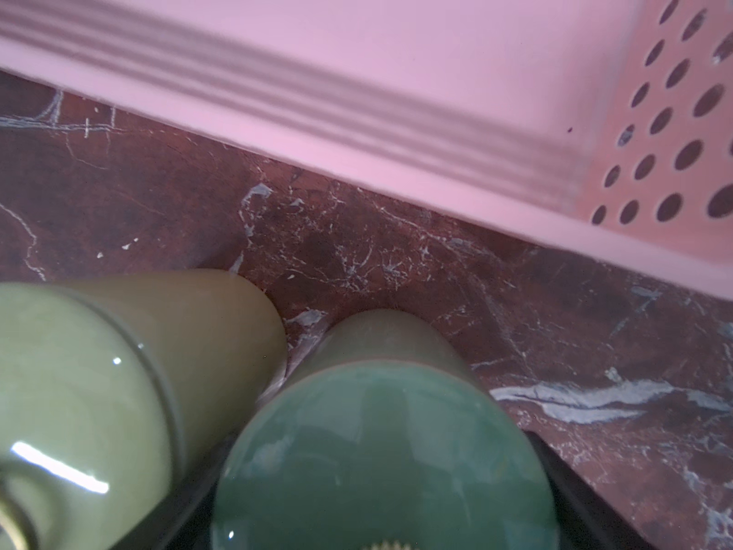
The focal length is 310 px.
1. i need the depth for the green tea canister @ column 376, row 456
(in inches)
2.6 in
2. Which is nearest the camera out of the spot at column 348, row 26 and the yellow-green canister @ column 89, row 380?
The yellow-green canister @ column 89, row 380
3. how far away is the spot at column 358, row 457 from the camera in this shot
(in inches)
2.6 in
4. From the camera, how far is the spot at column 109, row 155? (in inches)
6.4 in
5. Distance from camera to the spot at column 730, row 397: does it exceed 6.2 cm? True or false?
True
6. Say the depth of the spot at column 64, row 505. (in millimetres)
70 mm
